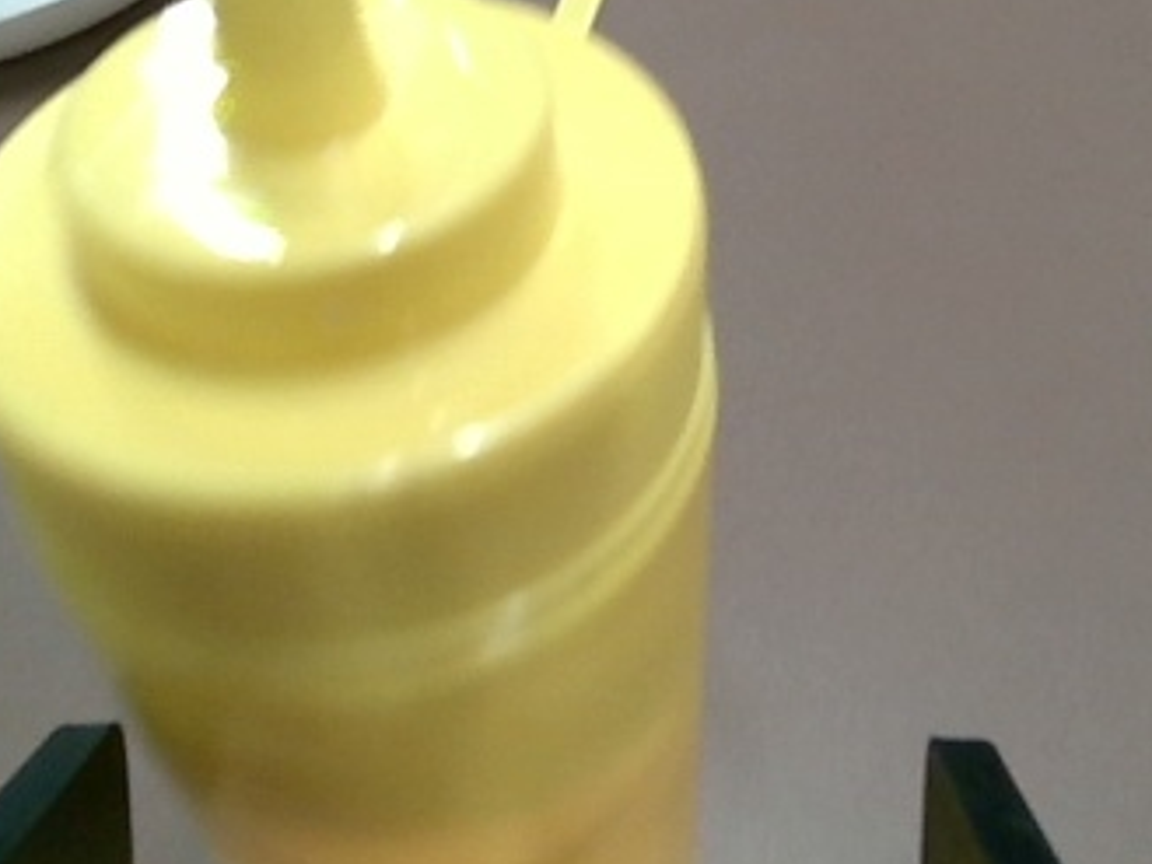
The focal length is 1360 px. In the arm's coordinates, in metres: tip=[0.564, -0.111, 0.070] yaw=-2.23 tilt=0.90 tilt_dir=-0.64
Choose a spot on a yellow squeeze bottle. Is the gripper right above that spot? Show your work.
Yellow squeeze bottle: pixel (320, 306)
Going straight down, the gripper lands at: (538, 767)
Offset right in the image ≈ -0.007 m
Offset up in the image ≈ -0.011 m (as if seen from straight overhead; perspective puts the point's pixel above the landing spot)
Image right, in the arm's axes = (cos(yaw), sin(yaw)) = (cos(-2.23), sin(-2.23)) = (-0.612, -0.790)
Image up, in the arm's axes = (-sin(yaw), cos(yaw)) = (0.790, -0.612)
Move = offset right * image right + offset up * image up = -0.007 * (-0.612, -0.790) + (-0.011) * (0.790, -0.612) = (-0.004, 0.012) m
Target = tip + move = (0.564, -0.111) + (-0.004, 0.012) = (0.560, -0.099) m
Distance to move = sqrt((-0.004)^2 + 0.012^2) = 0.013 m
Lined up (within 0.02 m)? 0.013 < 0.02, so yes
